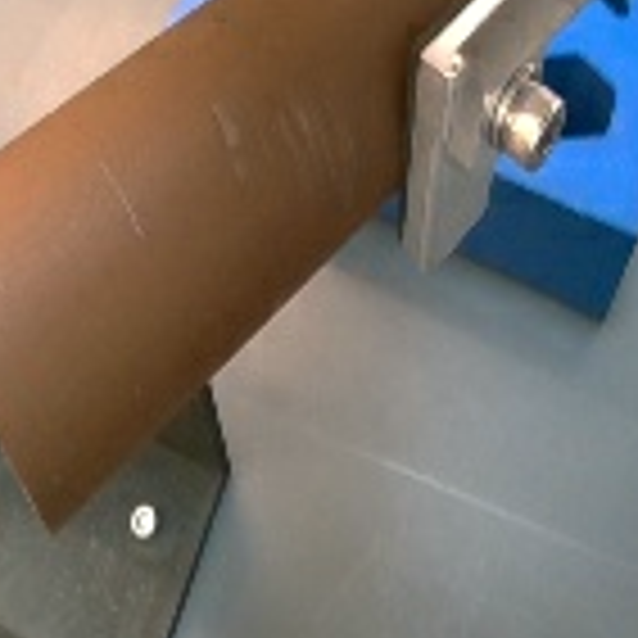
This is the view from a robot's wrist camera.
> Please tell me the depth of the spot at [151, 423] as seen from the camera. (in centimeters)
Close to 10.4 centimeters.
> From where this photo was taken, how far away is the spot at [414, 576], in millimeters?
Estimated at 280 millimeters.
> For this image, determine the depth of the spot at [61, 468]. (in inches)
It's 3.7 inches away.
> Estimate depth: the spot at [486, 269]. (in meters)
The camera is 0.337 meters from the spot at [486, 269].
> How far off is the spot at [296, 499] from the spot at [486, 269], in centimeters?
About 12.3 centimeters, straight-line.
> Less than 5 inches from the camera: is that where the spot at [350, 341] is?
no
